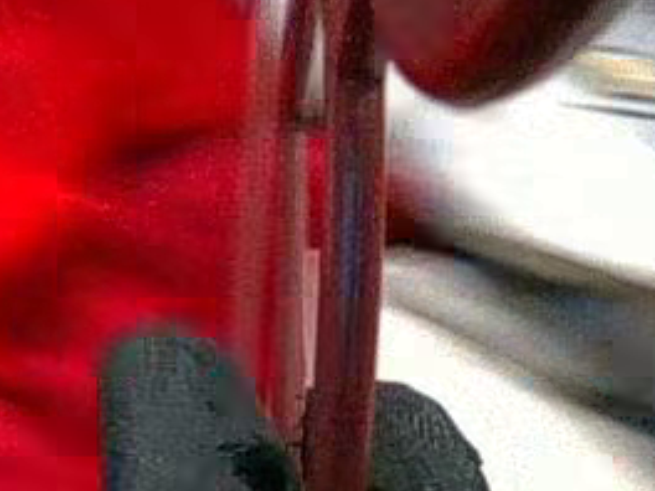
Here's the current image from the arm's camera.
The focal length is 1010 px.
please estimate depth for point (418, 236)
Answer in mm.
318 millimetres.
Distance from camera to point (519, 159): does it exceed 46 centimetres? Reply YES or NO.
NO.
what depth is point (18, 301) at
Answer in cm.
27.3 centimetres.
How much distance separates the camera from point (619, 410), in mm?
316 millimetres.
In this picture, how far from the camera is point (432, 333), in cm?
29.0 centimetres.
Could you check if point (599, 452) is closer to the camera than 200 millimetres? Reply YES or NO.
NO.
